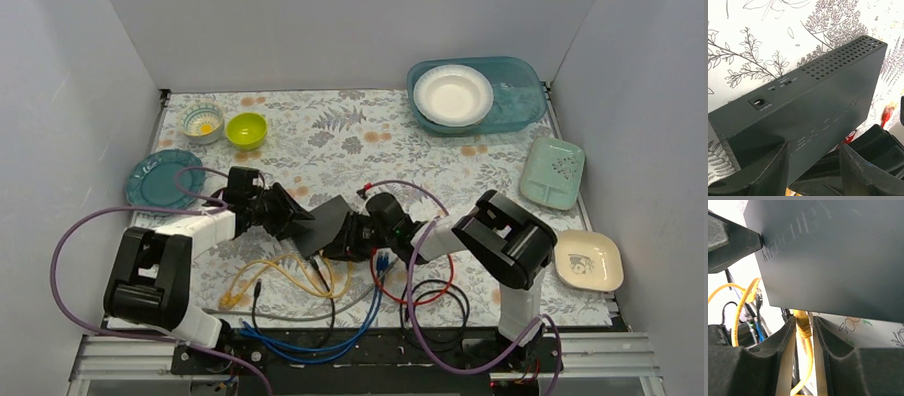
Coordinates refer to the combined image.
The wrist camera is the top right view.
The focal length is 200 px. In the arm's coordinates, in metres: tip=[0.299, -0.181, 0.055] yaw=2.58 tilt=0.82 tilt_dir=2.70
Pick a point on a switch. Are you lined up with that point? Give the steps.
Switch: pixel (809, 94)
Spot straight below the gripper: (798, 135)
Gap right in the image ≈ 0.013 m
Gap up in the image ≈ 0.033 m
Image right, in the arm's axes = (cos(yaw), sin(yaw)) = (cos(2.58), sin(2.58)) = (-0.846, 0.533)
Image up, in the arm's axes = (-sin(yaw), cos(yaw)) = (-0.533, -0.846)
Move = gap right × image right + gap up × image up = 0.013 × (-0.846, 0.533) + 0.033 × (-0.533, -0.846) = (-0.029, -0.021) m
New position = tip + move = (0.299, -0.181) + (-0.029, -0.021) = (0.270, -0.202) m
Length of the move = √((-0.029)² + (-0.021)²) = 0.036 m
Lined up (within 0.02 m)? 0.036 ≥ 0.02, so no
